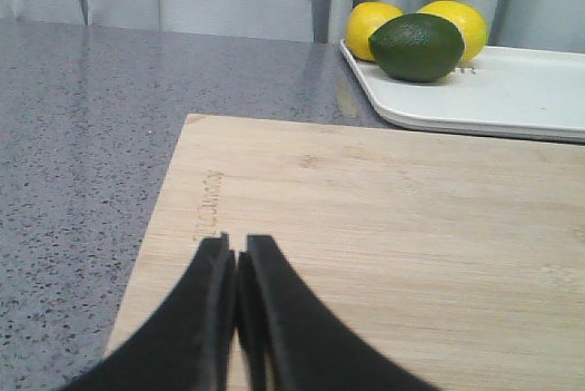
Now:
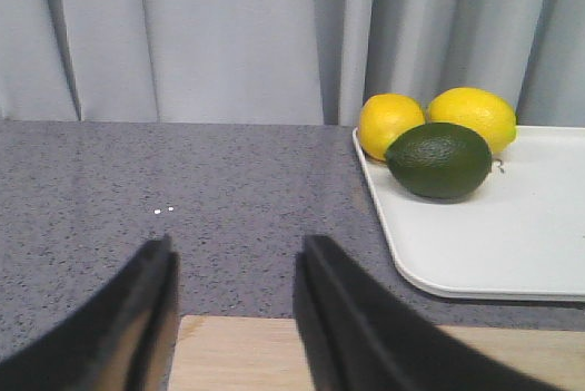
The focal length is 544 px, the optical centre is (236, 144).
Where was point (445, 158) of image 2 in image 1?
[423, 37]
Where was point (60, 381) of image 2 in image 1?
on the gripper
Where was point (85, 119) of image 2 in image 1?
[92, 23]
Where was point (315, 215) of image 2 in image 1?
[304, 87]
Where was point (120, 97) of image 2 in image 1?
[126, 3]
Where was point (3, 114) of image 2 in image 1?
[15, 13]
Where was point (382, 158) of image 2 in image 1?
[367, 56]
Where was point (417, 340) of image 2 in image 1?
on the gripper
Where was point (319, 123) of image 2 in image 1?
[310, 40]
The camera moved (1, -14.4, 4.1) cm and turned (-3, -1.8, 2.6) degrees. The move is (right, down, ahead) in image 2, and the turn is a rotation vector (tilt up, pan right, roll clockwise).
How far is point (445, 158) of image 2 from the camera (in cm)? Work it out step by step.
Match in image 1: (423, 37)
Lens distortion: small
Corrected for the turn = (423, 37) rotated by (3, 1.8, -2.6) degrees = (439, -3)
Disparity in y = -3 - 158 = -161 px
Pixels from centre = -3 - 144 = -147 px
Depth = (focal length * move down - pixels from centre * move ahead) / disparity = (544 * (-14.4) - (-147) * 4.1) / (-161) = (-7833.6 - (-602.7)) / (-161) = -7230.9 / (-161) = 44.9 cm
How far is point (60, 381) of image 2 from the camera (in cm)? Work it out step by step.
Match in image 1: it moves with the camera, so can't triangulate
Depth by eye ≈ 6.5 cm
